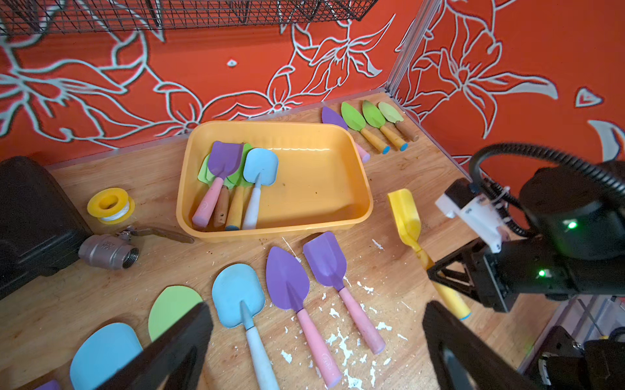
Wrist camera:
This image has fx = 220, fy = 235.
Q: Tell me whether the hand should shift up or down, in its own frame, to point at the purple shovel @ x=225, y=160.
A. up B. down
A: B
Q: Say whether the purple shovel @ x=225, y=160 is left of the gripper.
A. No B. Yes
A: B
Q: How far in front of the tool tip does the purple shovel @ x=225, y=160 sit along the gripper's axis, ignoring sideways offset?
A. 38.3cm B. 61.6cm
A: A
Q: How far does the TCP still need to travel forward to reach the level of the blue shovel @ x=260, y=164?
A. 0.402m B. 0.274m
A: A
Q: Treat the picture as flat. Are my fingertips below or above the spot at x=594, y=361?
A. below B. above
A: B
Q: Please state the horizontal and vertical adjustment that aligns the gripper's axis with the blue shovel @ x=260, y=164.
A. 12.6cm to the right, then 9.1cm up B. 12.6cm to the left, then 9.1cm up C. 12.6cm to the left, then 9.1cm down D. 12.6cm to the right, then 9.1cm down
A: C
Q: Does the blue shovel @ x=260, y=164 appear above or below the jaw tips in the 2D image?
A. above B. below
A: A
